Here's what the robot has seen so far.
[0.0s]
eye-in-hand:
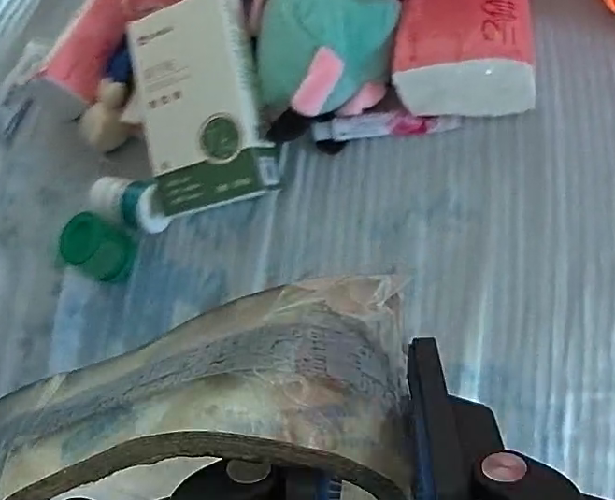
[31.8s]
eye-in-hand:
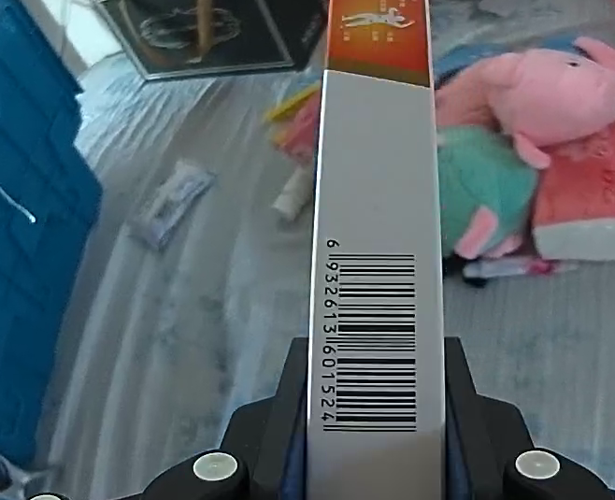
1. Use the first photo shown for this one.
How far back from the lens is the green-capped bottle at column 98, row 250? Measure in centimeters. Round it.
Close to 37 centimeters.
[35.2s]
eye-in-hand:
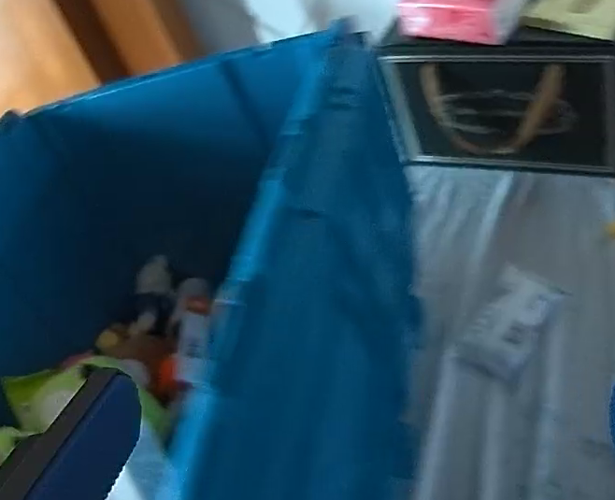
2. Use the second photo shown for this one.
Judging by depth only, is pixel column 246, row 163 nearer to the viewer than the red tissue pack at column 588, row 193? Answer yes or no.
no
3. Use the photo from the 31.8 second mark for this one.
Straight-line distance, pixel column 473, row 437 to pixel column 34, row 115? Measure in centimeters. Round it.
Roughly 58 centimeters.
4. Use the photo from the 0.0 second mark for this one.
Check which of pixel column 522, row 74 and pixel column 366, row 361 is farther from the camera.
Pixel column 522, row 74 is further.
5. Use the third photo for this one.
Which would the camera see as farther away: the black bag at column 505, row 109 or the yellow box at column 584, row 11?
Farther: the black bag
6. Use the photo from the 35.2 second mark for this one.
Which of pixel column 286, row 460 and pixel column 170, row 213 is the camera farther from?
Probably pixel column 170, row 213.
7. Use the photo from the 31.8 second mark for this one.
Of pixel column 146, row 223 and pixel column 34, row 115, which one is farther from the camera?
It's pixel column 146, row 223.
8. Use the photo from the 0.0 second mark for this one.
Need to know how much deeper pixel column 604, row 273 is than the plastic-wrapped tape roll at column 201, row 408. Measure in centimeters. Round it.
Approximately 21 centimeters.
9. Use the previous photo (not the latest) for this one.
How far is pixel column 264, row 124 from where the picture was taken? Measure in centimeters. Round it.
Approximately 68 centimeters.
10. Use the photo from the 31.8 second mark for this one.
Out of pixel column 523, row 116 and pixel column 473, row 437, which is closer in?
That's pixel column 473, row 437.
